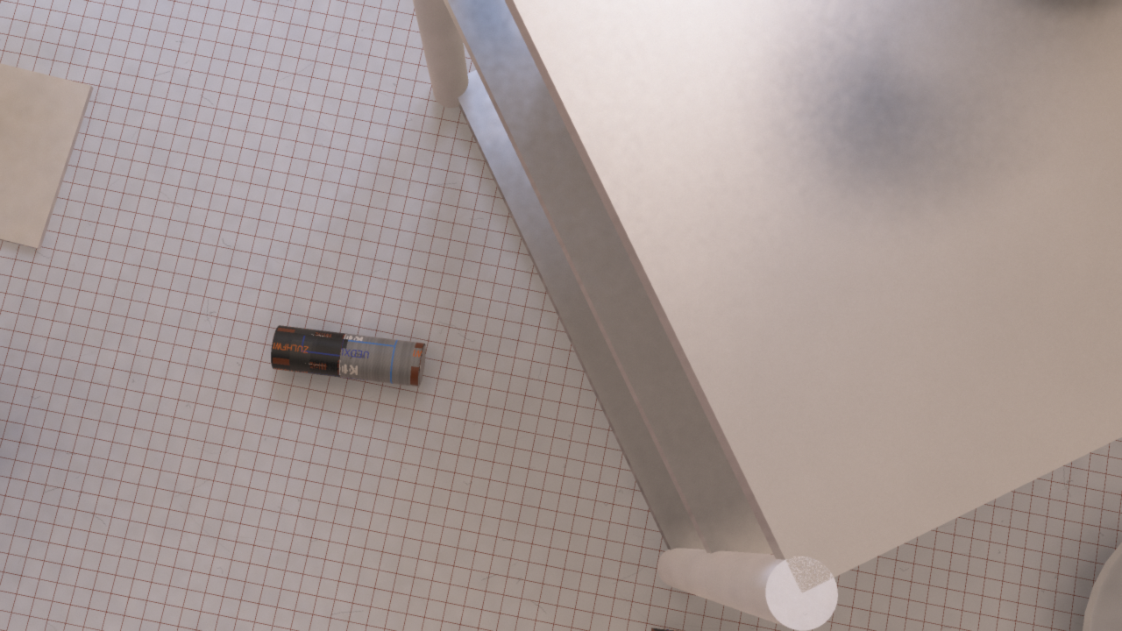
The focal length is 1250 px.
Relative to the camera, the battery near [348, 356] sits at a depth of 584 mm.
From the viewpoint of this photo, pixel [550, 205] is 470 mm away.
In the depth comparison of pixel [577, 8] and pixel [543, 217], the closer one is pixel [577, 8].
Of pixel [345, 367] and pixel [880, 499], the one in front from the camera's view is pixel [880, 499].
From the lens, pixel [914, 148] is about 339 mm away.
